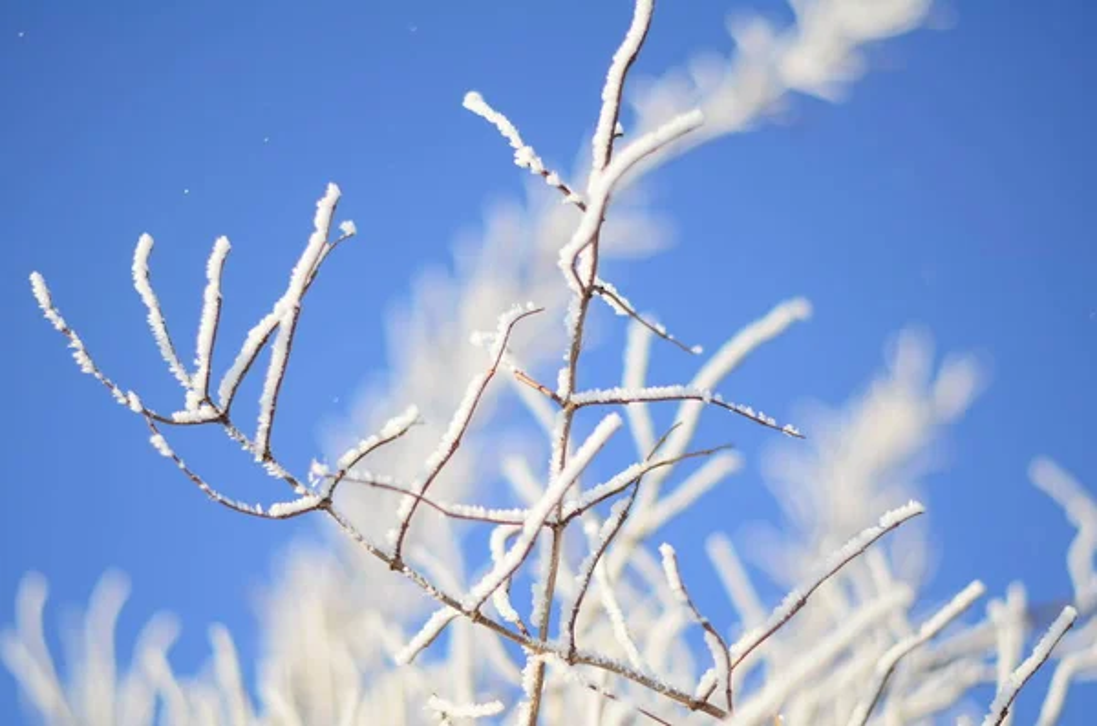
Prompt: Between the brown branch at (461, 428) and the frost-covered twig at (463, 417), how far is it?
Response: about 3mm

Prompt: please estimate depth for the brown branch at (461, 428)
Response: about 331mm

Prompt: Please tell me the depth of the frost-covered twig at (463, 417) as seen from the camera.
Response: about 330mm

